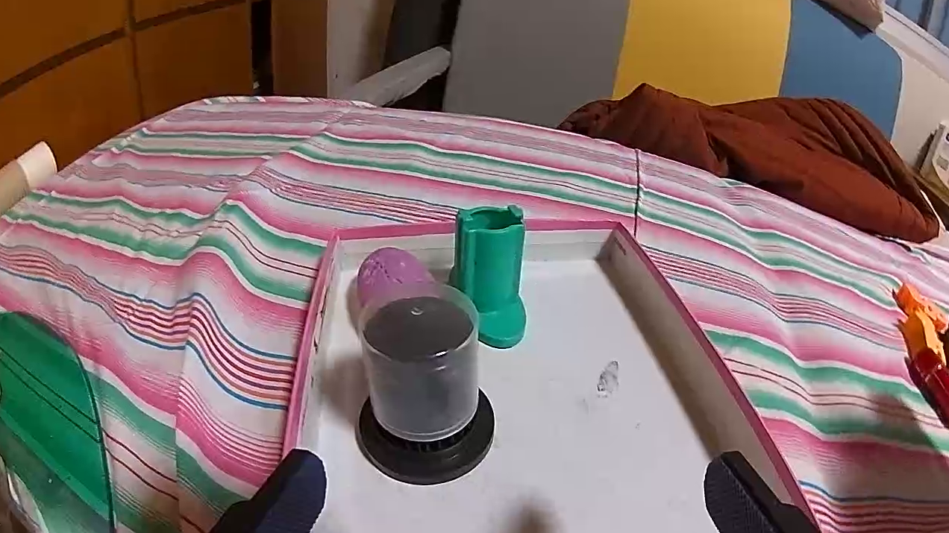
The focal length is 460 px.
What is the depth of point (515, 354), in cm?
23.5
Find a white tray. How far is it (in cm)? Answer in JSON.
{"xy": [638, 274], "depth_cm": 27.3}
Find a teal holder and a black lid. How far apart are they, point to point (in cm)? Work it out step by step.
Teal holder: at (492, 274), depth: about 23.6 cm
Black lid: at (424, 465), depth: about 17.2 cm
Difference in the image plane: about 8.4 cm
Depth difference = 23.6 - 17.2 = 6.4 cm
Distance = sqrt(difference in the image plane^2 + depth difference^2) = sqrt(8.4^2 + 6.4^2) = 10.6 cm
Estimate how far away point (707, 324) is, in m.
0.273
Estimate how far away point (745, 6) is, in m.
0.764
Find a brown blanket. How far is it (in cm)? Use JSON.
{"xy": [765, 147], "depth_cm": 49.2}
